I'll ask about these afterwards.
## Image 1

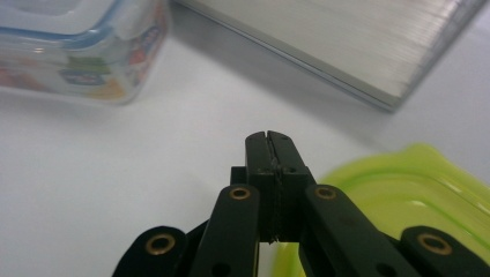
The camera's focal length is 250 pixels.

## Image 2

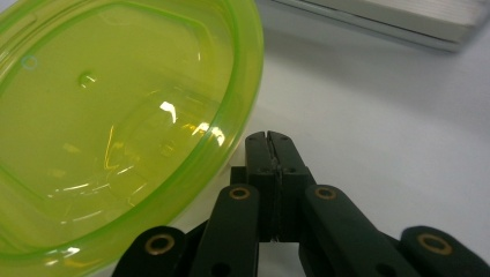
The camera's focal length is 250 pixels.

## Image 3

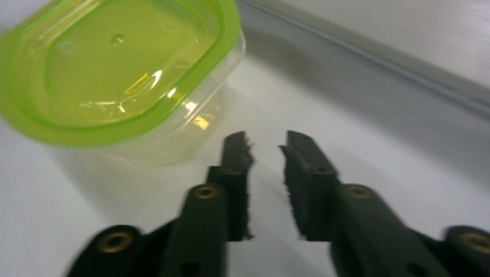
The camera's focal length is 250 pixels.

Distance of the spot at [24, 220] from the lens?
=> That's 5.6 inches.
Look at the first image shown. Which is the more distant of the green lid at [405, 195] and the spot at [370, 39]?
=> The more distant is the spot at [370, 39].
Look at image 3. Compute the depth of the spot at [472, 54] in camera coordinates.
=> I'd say 5.3 inches.
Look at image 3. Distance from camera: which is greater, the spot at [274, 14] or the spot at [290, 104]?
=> That would be the spot at [274, 14].
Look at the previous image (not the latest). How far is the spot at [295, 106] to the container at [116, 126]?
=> 3.8 inches or so.
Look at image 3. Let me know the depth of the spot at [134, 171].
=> 5.8 inches.
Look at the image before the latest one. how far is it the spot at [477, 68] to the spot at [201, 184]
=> Around 5.5 inches, point to point.
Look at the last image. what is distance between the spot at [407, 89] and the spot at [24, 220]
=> About 9.3 inches apart.
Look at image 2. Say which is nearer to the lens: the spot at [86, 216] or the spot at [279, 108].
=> The closer one is the spot at [86, 216].
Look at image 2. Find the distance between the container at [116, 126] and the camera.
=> 5.4 inches.
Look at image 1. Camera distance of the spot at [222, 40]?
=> Somewhere near 9.5 inches.
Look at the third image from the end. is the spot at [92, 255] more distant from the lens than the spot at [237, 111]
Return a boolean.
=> False
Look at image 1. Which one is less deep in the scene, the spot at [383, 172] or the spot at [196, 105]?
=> The spot at [383, 172] is closer to the camera.
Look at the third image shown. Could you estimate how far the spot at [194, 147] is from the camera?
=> Somewhere near 5.9 inches.
